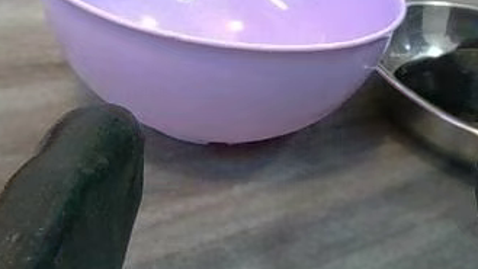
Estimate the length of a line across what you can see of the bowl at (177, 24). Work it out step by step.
Physical span: about 11.5 cm
Opposite edges: (44, 1), (379, 59)
Apparent span = sqrt((379 - 44)^2 + (59 - 1)^2) = 340 px
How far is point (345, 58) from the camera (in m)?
0.188
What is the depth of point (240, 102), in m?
0.188
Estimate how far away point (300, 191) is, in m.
0.220
